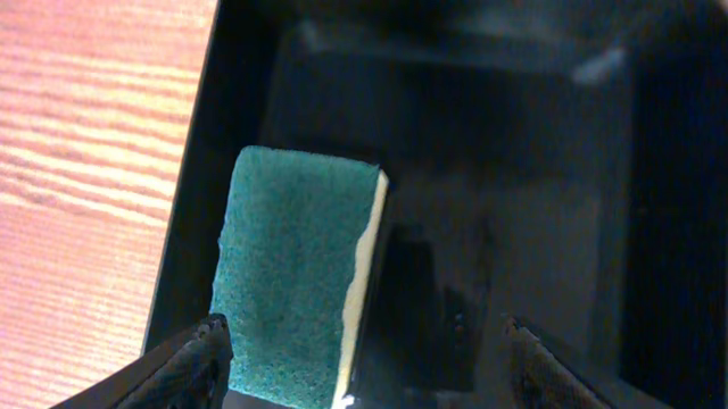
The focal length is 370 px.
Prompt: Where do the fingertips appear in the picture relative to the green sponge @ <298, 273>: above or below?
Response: below

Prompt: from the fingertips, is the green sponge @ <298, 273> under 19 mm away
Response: no

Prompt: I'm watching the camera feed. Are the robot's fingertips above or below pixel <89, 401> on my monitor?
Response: above

